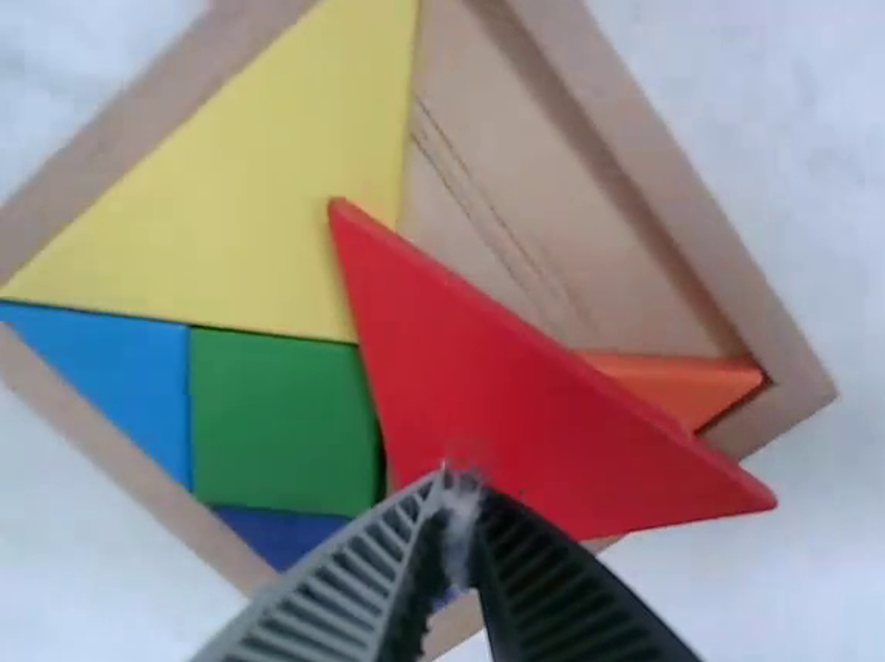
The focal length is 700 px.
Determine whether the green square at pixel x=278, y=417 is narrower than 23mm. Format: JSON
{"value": false}
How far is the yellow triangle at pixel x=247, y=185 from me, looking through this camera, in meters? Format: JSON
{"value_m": 0.120}
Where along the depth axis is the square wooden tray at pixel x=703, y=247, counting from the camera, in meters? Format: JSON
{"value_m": 0.128}
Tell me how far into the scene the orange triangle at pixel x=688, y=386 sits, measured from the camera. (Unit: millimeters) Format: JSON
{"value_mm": 131}
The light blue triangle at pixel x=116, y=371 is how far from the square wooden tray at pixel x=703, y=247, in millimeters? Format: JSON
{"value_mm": 111}
